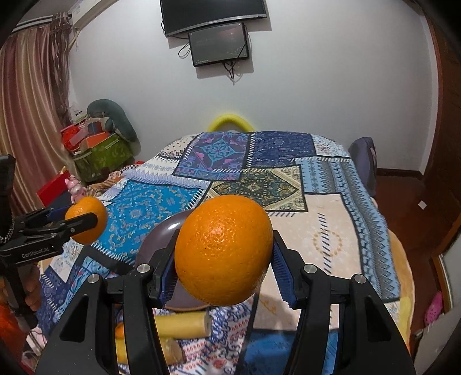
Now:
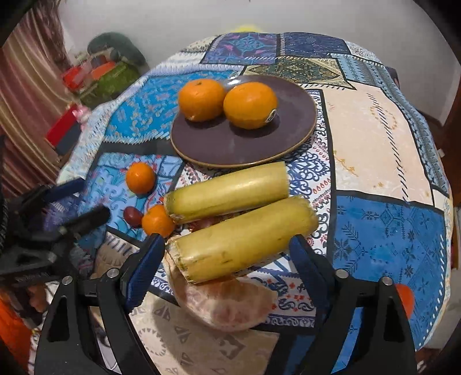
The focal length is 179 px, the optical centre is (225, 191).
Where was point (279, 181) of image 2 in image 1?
[198, 328]
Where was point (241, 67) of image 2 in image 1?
[207, 183]
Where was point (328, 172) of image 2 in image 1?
[247, 314]
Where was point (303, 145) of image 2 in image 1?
hidden
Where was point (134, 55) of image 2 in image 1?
[126, 131]
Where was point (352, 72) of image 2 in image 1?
[313, 181]
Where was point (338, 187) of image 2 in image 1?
[254, 326]
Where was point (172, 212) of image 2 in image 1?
hidden
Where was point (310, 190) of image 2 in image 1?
[229, 328]
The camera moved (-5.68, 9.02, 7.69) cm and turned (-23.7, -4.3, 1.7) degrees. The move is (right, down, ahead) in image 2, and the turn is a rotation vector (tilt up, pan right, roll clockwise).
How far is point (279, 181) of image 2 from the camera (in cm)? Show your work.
Same point in image 1: (198, 328)
Lens distortion: too large to triangulate
Depth by eye ≈ 13.9 cm
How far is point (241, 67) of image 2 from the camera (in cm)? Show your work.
Same point in image 1: (207, 183)
Lens distortion: too large to triangulate
Depth by eye ≈ 36.4 cm
